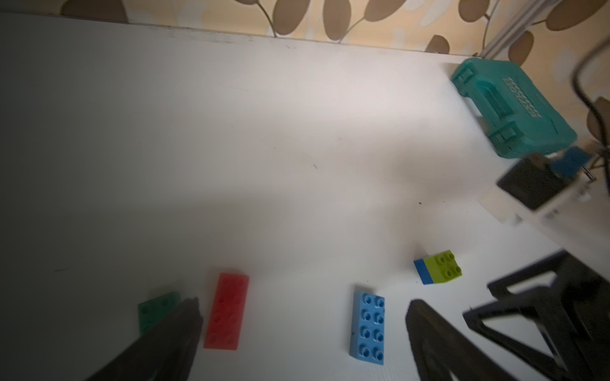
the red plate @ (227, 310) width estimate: 1.2 inches
